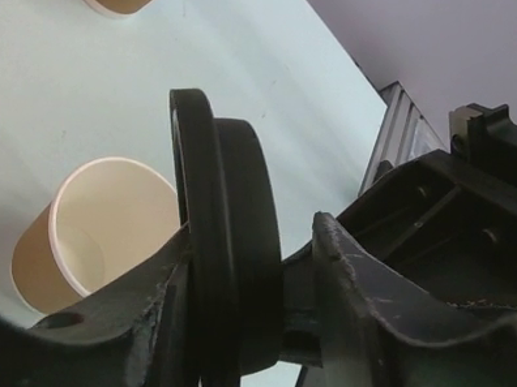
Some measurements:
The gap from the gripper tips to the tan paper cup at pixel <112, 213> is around 21.0 cm.
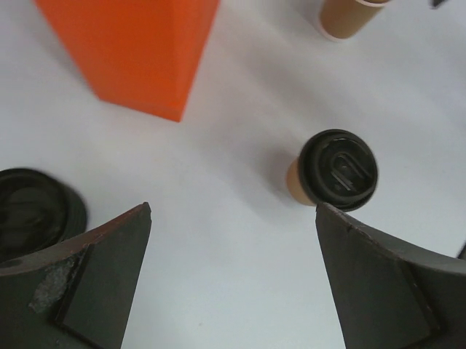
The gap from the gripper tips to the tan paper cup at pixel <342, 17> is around 36.7 cm.
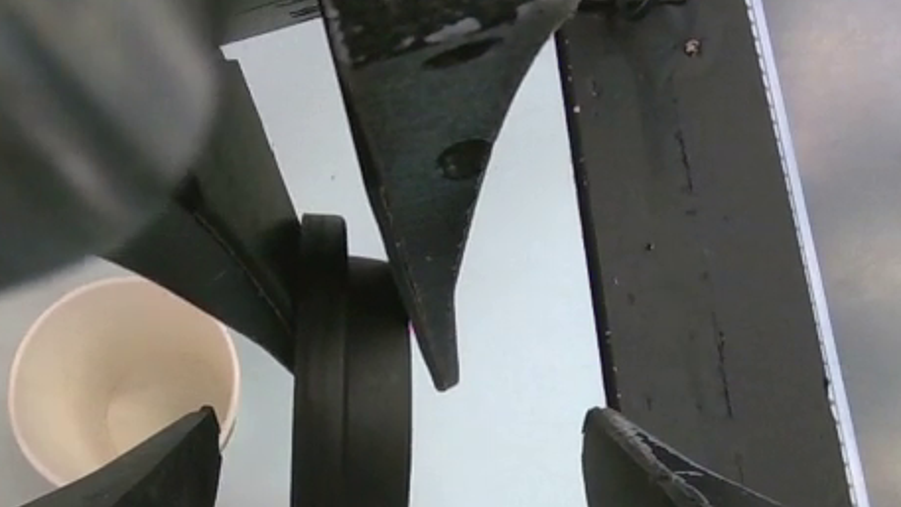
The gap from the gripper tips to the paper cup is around 25.7 cm.
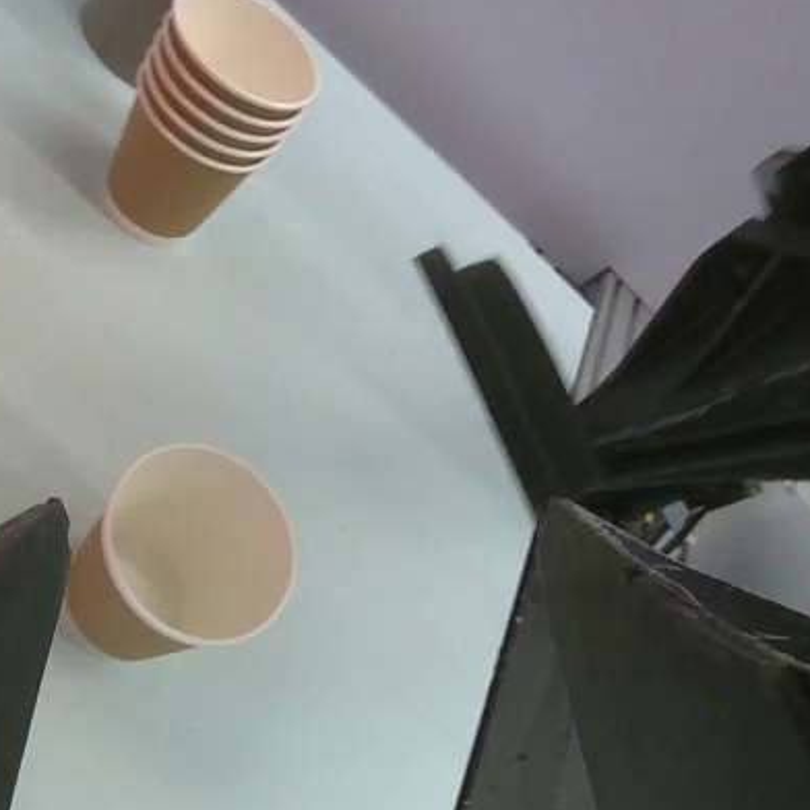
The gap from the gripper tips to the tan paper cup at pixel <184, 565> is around 27.5 cm.
